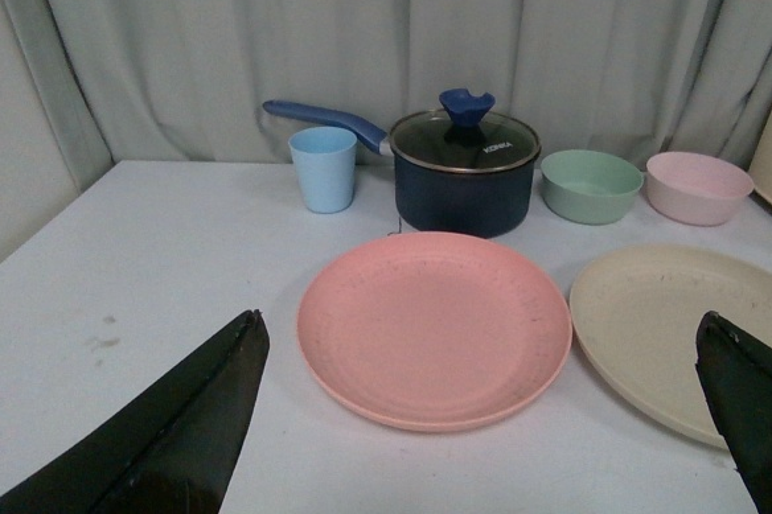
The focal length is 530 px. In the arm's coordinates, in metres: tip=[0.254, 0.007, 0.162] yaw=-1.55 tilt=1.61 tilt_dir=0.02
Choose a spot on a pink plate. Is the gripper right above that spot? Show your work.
Pink plate: pixel (434, 328)
Going straight down, the gripper lands: below the image
Offset right in the image ≈ 0.011 m
Offset up in the image ≈ 0.276 m
Image right, in the arm's axes = (cos(yaw), sin(yaw)) = (cos(-1.55), sin(-1.55)) = (0.021, -1.000)
Image up, in the arm's axes = (-sin(yaw), cos(yaw)) = (1.000, 0.021)
Move = offset right * image right + offset up * image up = 0.011 * (0.021, -1.000) + 0.276 * (1.000, 0.021) = (0.276, -0.005) m
Target = tip + move = (0.254, 0.007) + (0.276, -0.005) = (0.530, 0.002) m
Length of the move = sqrt(0.276^2 + (-0.005)^2) = 0.276 m
Lined up (within 0.02 m)? 0.276 >= 0.02, so no
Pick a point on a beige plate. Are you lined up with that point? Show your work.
Beige plate: pixel (688, 321)
Going straight down, the gripper lands: below the image
Offset right in the image ≈ 0.235 m
Offset up in the image ≈ 0.281 m
Image right, in the arm's axes = (cos(yaw), sin(yaw)) = (cos(-1.55), sin(-1.55)) = (0.021, -1.000)
Image up, in the arm's axes = (-sin(yaw), cos(yaw)) = (1.000, 0.021)
Move = offset right * image right + offset up * image up = 0.235 * (0.021, -1.000) + 0.281 * (1.000, 0.021) = (0.286, -0.229) m
Target = tip + move = (0.254, 0.007) + (0.286, -0.229) = (0.540, -0.222) m
Length of the move = sqrt(0.286^2 + (-0.229)^2) = 0.366 m
Lined up (within 0.02 m)? 0.366 >= 0.02, so no
